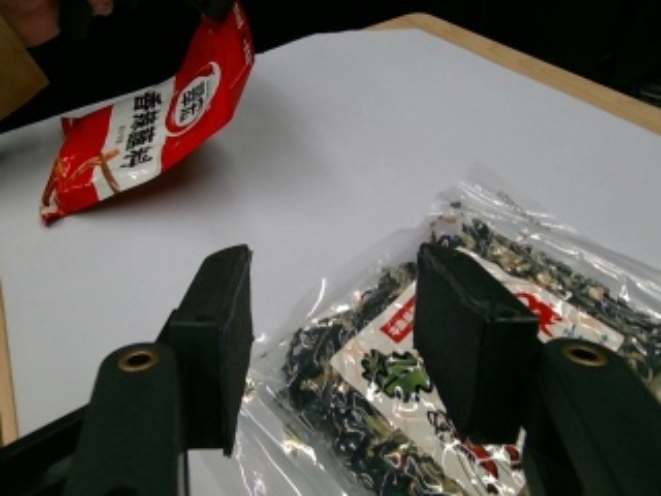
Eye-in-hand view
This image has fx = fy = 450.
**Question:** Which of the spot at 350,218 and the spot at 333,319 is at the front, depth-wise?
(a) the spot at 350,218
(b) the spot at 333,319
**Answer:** (b) the spot at 333,319

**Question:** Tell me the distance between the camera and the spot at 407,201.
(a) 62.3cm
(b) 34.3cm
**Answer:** (b) 34.3cm

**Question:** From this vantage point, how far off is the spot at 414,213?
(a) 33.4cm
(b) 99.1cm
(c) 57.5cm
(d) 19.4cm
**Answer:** (a) 33.4cm

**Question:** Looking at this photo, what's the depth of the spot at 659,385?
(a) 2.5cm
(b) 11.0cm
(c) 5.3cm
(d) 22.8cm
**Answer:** (d) 22.8cm

